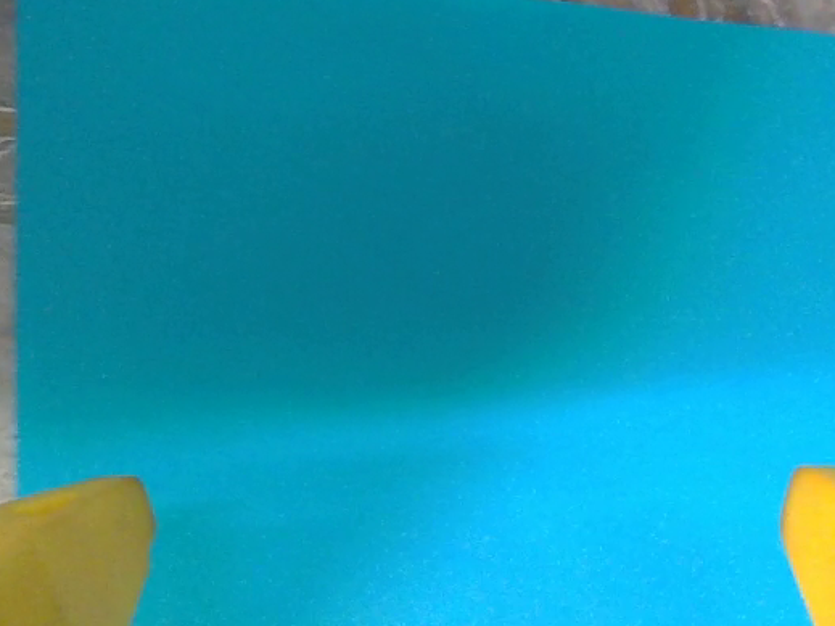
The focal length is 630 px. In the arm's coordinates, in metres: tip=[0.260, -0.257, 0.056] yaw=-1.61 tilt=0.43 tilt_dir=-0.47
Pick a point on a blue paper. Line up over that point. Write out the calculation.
Blue paper: at (465, 308)
Where the gripper would land: (425, 422)
Offset right in the image ≈ 0.008 m
Offset up in the image ≈ 0.024 m
Image right, in the arm's axes = (cos(yaw), sin(yaw)) = (cos(-1.61), sin(-1.61)) = (-0.039, -0.999)
Image up, in the arm's axes = (-sin(yaw), cos(yaw)) = (0.999, -0.039)
Move = offset right · image right + offset up · image up = 0.008 · (-0.039, -0.999) + 0.024 · (0.999, -0.039) = (0.024, -0.009) m
Target = tip + move = (0.260, -0.257) + (0.024, -0.009) = (0.284, -0.266) m
Length of the move = √(0.024² + (-0.009)²) = 0.026 m
Lined up before the move (within 0.02 m)? 0.026 ≥ 0.02, so no
